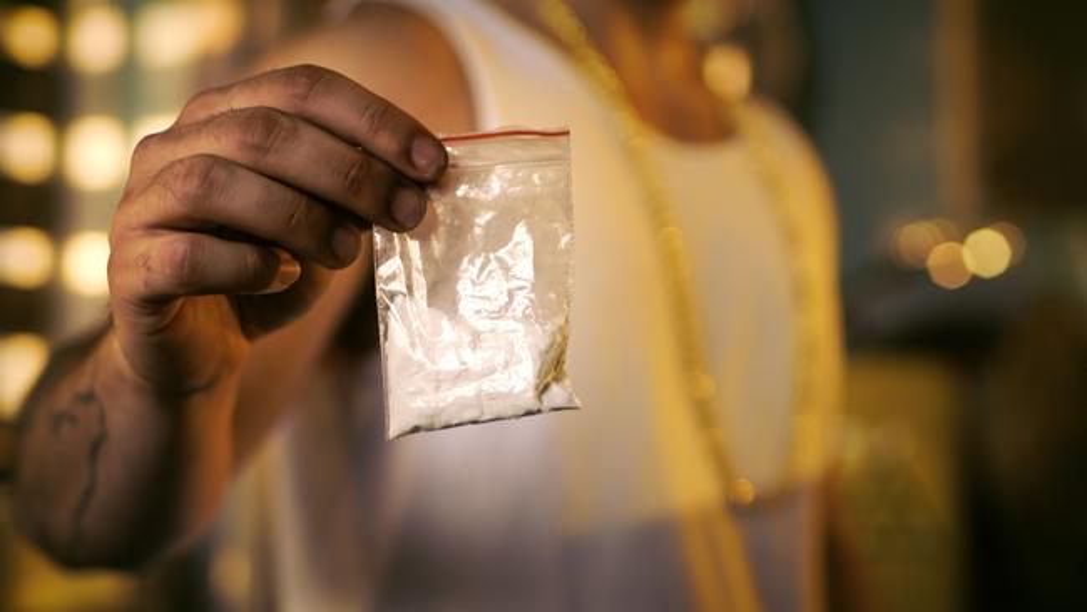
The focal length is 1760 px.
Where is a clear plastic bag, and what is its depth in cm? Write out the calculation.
Pixel: (480, 286)
Opposite edges: (443, 427), (520, 129)
Span in pixels = sqrt((520 - 443)^2 + (427 - 129)^2) = 308 px
Real span: about 8.3 cm
Distance from the camera = focal length * real span / span in pixels = 1760 * 8.3 / 308 = 47.4 cm
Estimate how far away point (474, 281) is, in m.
0.475
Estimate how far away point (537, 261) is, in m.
0.478
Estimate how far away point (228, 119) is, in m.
0.466
